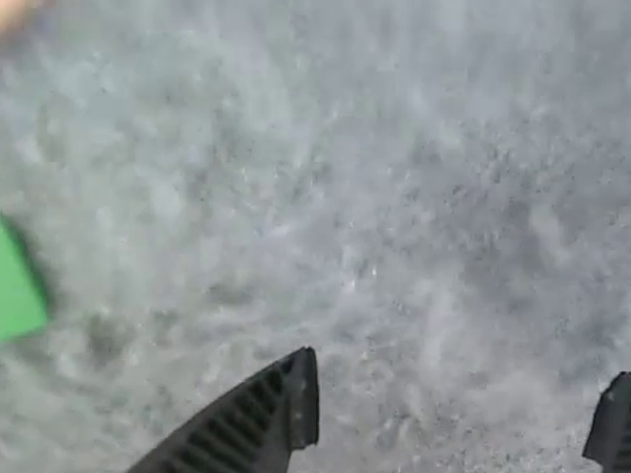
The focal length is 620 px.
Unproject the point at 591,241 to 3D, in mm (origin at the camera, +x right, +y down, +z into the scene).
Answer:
(109, 2, 237)

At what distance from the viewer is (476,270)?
0.230 meters

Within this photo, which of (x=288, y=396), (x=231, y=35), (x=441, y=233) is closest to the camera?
(x=288, y=396)

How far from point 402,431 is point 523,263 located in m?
0.080

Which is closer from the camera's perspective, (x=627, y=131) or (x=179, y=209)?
(x=179, y=209)

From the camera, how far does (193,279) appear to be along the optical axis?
213 millimetres

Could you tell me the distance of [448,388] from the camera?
236 millimetres

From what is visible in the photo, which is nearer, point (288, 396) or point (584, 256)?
point (288, 396)

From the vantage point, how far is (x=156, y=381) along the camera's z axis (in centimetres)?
21.7

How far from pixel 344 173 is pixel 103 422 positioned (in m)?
0.119

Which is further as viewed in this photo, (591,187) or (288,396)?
(591,187)

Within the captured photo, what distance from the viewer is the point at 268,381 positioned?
4.56 inches

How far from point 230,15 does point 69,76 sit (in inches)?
2.03

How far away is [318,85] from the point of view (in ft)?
0.685

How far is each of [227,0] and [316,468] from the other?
167mm

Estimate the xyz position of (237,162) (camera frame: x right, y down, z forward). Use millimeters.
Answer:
(-26, -24, 208)

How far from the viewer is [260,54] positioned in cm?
20.4

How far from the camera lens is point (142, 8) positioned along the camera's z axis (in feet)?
0.644

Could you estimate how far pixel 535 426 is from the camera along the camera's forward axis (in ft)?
0.808

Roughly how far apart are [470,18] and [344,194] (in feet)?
0.241

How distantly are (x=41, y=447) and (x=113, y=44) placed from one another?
0.134 metres

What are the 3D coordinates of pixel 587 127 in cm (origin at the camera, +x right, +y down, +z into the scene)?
(10.2, -4.1, 22.8)

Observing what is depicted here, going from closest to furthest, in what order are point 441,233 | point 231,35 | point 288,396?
point 288,396, point 231,35, point 441,233
